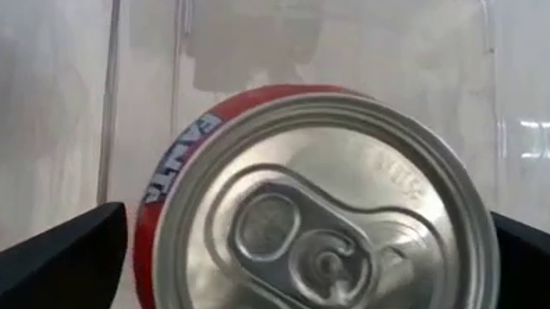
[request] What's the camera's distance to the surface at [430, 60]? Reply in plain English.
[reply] I'd say 21.0 cm.
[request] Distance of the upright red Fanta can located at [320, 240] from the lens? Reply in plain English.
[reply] Somewhere near 7.5 cm.
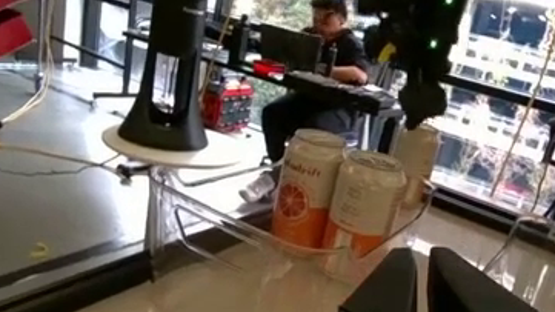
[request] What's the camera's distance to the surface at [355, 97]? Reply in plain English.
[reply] I'd say 223.7 cm.
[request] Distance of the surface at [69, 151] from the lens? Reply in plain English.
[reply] Somewhere near 321.1 cm.
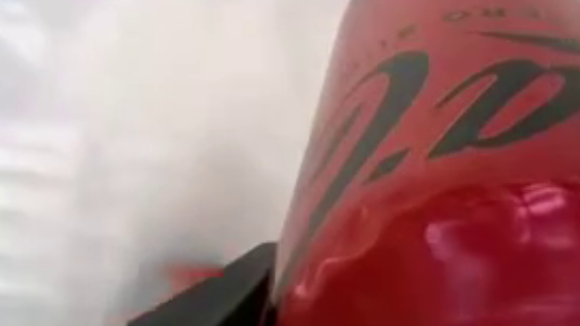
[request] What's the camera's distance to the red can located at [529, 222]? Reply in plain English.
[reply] I'd say 6.4 cm.
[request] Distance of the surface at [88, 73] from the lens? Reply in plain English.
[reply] Somewhere near 25.9 cm.
